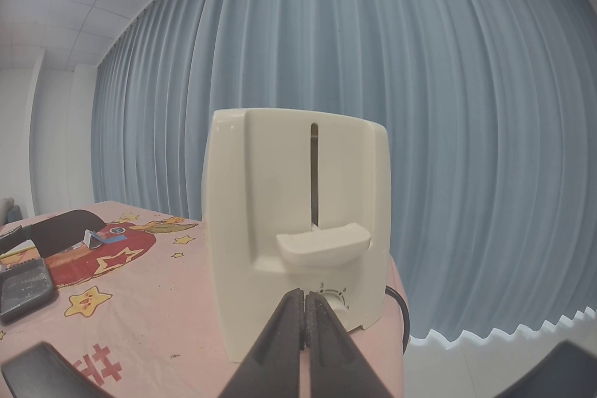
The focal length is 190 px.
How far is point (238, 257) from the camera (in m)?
0.091
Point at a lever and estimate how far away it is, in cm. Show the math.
Position in the image: (323, 244)
Edges: (279, 249), (370, 243)
Span in pixels = sqrt((370 - 279)**2 + (249 - 243)**2) = 91 px
Actual span ~ 4.5 cm
Distance = focal length * actual span / span in pixels = 190 * 4.5 / 91 = 9.4 cm
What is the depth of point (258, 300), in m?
0.096
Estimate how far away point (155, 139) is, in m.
1.196
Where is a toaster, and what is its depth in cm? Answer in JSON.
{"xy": [296, 209], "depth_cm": 9.9}
